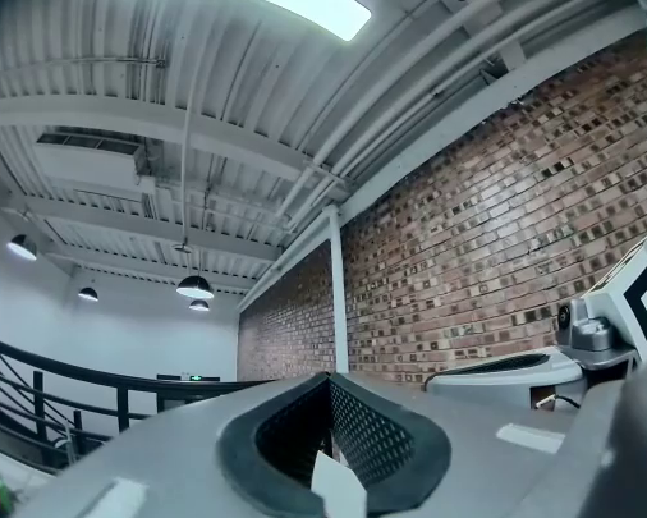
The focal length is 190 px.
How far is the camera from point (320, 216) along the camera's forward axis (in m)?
2.01

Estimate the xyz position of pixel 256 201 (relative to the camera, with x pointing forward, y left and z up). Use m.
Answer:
(2.266, 0.806, 0.703)

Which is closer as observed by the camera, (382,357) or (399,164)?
(382,357)

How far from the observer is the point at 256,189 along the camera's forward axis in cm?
222.4

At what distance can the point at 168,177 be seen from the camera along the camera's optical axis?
1.71 meters

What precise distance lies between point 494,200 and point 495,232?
17.9 centimetres

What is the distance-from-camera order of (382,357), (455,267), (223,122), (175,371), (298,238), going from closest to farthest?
(455,267) → (382,357) → (223,122) → (298,238) → (175,371)

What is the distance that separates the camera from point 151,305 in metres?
4.09

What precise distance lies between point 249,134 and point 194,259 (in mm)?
3136

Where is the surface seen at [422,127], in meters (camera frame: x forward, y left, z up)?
(1.502, -0.884, 1.229)

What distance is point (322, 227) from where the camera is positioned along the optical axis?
2.22 m

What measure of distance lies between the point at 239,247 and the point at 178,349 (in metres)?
3.67

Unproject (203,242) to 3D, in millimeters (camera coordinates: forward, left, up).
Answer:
(2719, 1816, 282)

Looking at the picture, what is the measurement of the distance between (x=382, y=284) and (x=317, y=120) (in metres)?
1.48

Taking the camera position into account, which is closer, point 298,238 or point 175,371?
point 298,238

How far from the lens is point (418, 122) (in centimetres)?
147.9

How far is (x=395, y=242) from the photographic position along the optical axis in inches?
52.05

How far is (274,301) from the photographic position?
10.605 feet

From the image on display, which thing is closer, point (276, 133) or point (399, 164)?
point (399, 164)

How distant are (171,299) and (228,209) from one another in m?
3.86

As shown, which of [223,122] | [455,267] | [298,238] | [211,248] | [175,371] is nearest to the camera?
[455,267]

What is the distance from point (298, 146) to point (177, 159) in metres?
1.26

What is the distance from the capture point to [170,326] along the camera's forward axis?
13.714 ft
